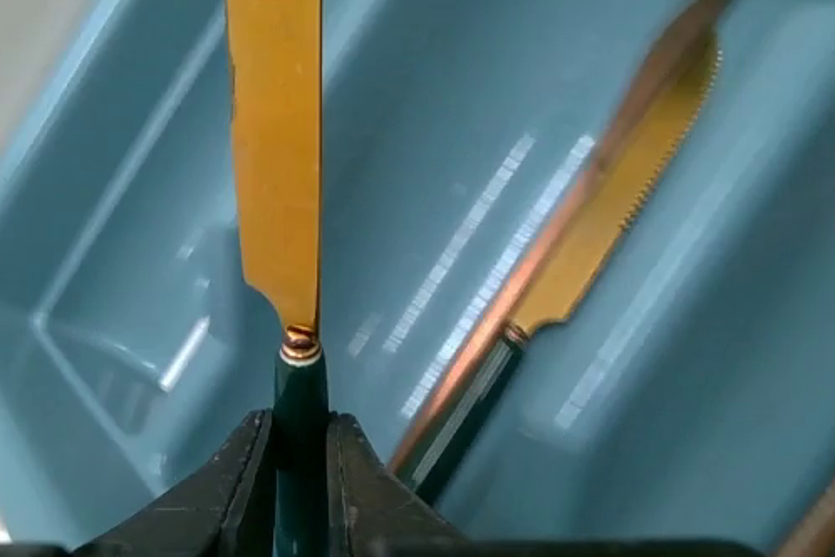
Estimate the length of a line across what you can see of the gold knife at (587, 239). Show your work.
Physical span ≈ 2.1 cm
Opposite edges: (551, 216), (609, 253)
Span in pixels = √((609 - 551)² + (253 - 216)²) = 69 px
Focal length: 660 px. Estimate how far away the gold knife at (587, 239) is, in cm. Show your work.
Distance = focal length × physical span / span in pixels = 660 × 2.1 / 69 = 20.1 cm
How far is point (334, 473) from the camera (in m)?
0.105
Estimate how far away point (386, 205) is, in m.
0.195
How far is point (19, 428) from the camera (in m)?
0.188
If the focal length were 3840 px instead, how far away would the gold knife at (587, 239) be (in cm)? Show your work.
Distance = focal length × physical span / span in pixels = 3840 × 2.1 / 69 = 116.9 cm
